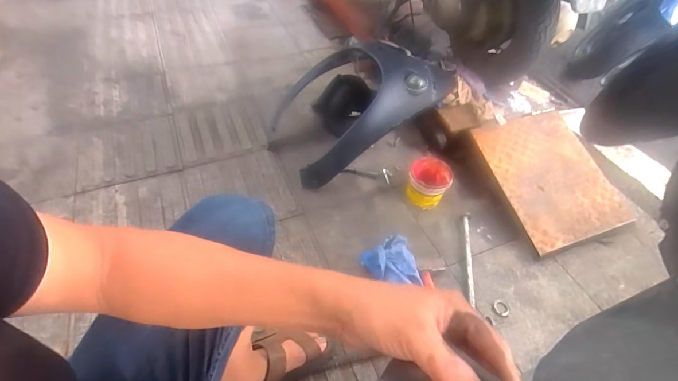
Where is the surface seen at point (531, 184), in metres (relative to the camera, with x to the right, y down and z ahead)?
(0.568, -0.018, 1.055)

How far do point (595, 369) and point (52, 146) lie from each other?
1.42 metres

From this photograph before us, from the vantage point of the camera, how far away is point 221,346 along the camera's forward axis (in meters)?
0.40

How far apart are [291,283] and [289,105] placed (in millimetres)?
1107

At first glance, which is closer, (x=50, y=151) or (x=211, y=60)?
(x=50, y=151)

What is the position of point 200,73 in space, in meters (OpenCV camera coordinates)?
(-0.583, -0.492, 1.506)

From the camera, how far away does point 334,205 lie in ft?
3.63

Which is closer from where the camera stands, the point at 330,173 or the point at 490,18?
the point at 330,173

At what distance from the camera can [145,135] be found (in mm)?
1226

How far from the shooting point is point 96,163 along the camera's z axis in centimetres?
106.9

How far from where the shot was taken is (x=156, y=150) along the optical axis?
1.14 m

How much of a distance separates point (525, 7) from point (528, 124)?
35.8cm

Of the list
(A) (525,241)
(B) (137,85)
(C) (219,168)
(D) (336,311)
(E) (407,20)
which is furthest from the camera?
(E) (407,20)

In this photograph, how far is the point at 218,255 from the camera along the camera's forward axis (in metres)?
0.32

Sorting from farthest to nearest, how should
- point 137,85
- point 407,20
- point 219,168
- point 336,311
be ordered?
point 407,20 > point 137,85 > point 219,168 > point 336,311

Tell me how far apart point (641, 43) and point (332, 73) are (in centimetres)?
97.4

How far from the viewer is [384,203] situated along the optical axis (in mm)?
1076

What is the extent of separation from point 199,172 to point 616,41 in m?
1.36

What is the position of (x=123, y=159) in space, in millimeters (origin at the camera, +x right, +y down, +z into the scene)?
(-676, -98, 1123)

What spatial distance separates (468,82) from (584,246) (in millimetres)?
617

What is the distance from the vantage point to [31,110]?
1203 mm

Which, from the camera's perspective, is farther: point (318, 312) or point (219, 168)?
point (219, 168)

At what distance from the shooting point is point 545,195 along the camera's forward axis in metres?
1.05
